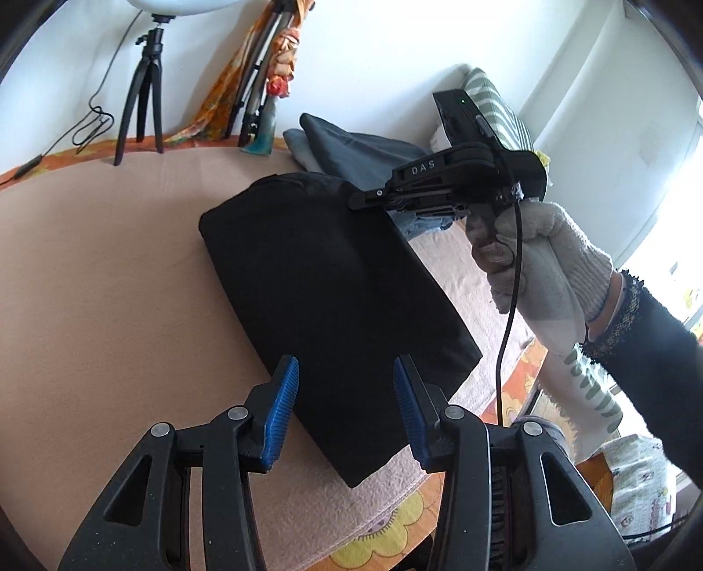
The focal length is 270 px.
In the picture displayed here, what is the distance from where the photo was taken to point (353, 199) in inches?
9.49

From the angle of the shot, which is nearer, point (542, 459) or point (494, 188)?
point (542, 459)

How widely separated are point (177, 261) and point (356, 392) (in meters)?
0.187

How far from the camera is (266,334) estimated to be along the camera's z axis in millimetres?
175

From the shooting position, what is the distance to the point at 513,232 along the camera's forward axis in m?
0.173

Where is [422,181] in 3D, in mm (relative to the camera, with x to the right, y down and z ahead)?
(57, -80, 182)

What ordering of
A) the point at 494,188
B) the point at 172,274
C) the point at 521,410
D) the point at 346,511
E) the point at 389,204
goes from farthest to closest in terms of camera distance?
the point at 521,410 → the point at 389,204 → the point at 172,274 → the point at 494,188 → the point at 346,511

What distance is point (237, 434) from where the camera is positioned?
0.067m

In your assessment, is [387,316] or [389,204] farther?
[389,204]

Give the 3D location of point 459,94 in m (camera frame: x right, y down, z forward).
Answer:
(0.100, -0.171, 0.173)

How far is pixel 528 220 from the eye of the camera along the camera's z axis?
6.37 inches

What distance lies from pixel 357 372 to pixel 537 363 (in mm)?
364

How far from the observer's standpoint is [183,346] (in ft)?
0.534

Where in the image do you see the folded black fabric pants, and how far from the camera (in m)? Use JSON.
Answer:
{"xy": [325, 299], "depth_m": 0.189}

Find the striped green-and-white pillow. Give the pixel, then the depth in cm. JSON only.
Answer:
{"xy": [497, 110], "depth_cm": 53.4}

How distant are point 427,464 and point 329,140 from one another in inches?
16.60

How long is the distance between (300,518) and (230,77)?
21.94 inches

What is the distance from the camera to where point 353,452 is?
140mm

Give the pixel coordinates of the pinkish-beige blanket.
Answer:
[97,281]

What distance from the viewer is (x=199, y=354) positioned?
16.5cm
